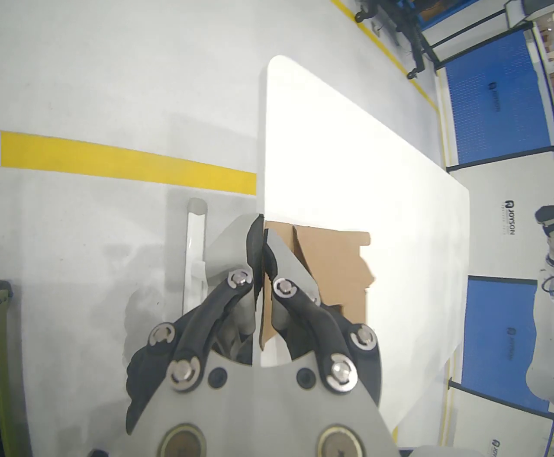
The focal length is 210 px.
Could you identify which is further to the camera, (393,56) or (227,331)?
(393,56)

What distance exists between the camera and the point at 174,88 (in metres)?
0.740

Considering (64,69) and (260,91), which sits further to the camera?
(64,69)

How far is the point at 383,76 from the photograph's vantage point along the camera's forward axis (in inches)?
67.79

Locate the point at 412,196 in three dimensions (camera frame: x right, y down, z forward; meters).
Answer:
(0.299, -0.073, 0.411)

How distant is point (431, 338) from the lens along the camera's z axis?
1.687ft

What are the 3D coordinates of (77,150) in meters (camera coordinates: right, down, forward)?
(-0.551, -0.240, 0.575)

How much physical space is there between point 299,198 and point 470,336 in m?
3.704

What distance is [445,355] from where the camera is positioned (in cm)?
61.5

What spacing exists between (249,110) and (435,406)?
143.55 inches

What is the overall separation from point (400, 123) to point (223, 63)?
5.799 feet

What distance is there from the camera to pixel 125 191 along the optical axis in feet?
2.112

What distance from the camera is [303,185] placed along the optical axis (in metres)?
0.222

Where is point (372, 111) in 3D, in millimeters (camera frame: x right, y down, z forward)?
(837, -942, 1566)

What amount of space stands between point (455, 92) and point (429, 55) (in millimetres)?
614

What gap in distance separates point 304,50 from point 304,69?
4.190ft

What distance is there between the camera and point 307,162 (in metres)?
0.227

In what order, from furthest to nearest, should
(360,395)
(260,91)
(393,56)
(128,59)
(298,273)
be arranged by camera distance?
(393,56), (128,59), (260,91), (298,273), (360,395)

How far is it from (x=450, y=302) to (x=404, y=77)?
244.7 centimetres

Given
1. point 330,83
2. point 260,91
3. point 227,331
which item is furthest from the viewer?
point 330,83

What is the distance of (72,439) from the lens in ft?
1.686

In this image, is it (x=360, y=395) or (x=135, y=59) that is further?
(x=135, y=59)

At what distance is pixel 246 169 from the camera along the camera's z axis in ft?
2.947
